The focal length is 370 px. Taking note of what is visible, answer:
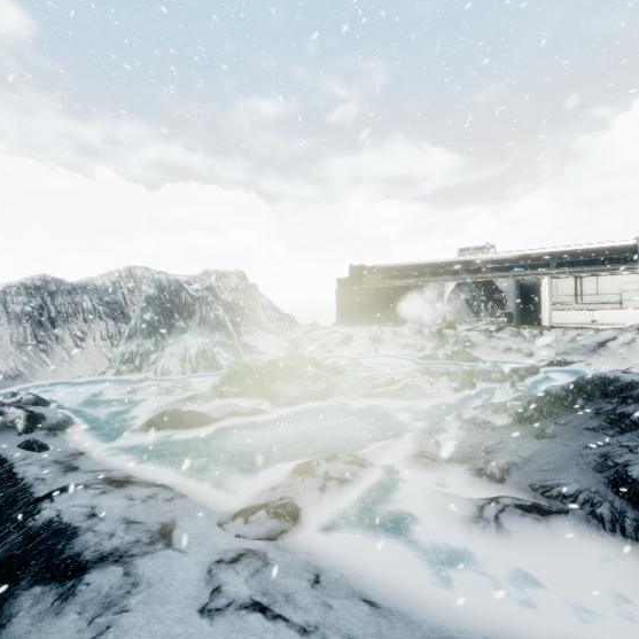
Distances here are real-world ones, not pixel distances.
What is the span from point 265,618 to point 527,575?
3.26 m

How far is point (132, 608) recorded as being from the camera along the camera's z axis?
359 cm

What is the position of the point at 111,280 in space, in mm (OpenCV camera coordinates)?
(-13908, -2600, 24045)

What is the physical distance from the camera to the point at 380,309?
88.5 feet

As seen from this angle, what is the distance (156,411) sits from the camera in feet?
35.9

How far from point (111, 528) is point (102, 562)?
25.2 inches

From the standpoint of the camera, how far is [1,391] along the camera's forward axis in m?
14.5

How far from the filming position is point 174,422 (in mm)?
9541

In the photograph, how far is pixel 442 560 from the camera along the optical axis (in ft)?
16.3

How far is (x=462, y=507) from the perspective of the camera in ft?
18.8

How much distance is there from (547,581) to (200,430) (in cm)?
759

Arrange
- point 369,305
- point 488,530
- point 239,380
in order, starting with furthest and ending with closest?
point 369,305, point 239,380, point 488,530

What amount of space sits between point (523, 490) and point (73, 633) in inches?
242

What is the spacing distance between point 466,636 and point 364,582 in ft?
3.74

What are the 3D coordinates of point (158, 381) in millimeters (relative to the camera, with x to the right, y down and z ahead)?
(-7080, 2728, 15957)

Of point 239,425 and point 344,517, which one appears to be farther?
point 239,425

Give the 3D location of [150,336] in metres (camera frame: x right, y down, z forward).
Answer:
(-9.07, 0.93, 19.41)

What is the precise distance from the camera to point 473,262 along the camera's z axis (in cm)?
2531

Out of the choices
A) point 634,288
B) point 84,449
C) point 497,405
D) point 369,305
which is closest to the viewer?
point 84,449

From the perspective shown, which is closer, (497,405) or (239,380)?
(497,405)

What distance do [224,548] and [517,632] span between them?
325 centimetres

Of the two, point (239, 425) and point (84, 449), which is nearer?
point (84, 449)

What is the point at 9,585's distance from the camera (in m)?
3.99
